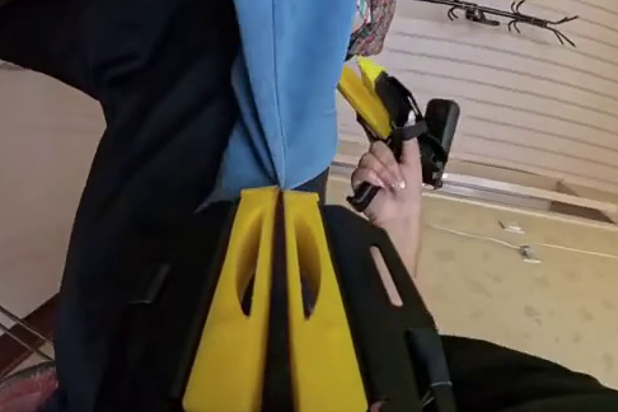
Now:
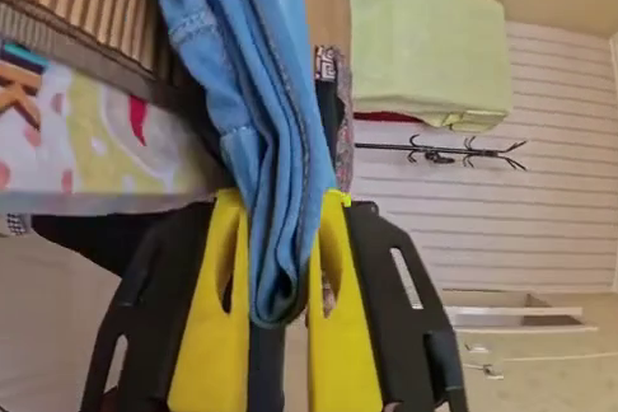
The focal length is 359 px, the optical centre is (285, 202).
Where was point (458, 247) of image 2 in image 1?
[492, 119]
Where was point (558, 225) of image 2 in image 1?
[598, 116]
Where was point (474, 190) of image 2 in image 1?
[516, 60]
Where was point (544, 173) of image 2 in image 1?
[591, 57]
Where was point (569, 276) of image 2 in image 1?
[600, 172]
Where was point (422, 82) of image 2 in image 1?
out of view
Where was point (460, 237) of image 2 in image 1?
[496, 109]
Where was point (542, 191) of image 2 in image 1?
[586, 75]
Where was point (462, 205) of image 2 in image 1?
[501, 75]
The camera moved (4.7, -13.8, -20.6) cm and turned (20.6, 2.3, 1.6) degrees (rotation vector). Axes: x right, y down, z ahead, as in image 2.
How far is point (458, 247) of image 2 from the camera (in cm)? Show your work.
In image 1: (492, 119)
Lens distortion: too large to triangulate
Depth ≈ 299.7 cm
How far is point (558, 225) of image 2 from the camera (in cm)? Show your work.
In image 1: (598, 116)
Lens distortion: too large to triangulate
Depth ≈ 281.0 cm
